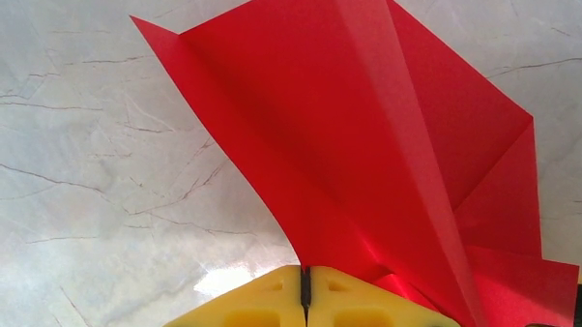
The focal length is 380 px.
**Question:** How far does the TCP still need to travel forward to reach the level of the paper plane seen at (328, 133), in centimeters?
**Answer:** 3.0 centimeters along the approach axis.

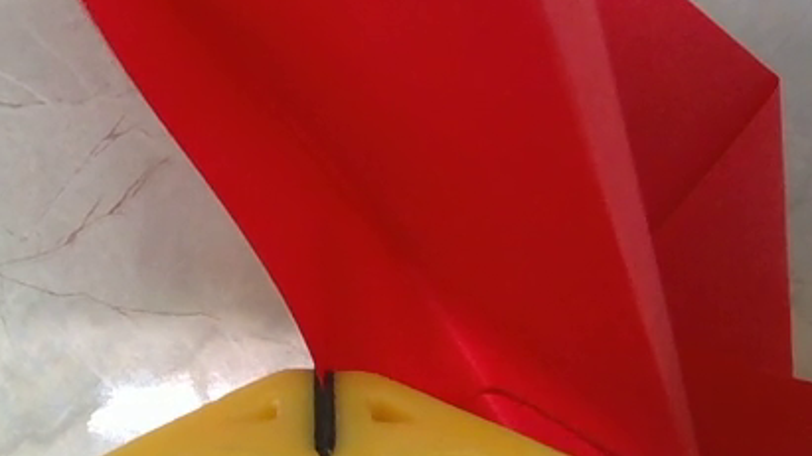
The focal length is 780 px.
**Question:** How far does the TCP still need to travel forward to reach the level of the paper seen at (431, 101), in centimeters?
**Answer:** 3.3 centimeters along the approach axis.

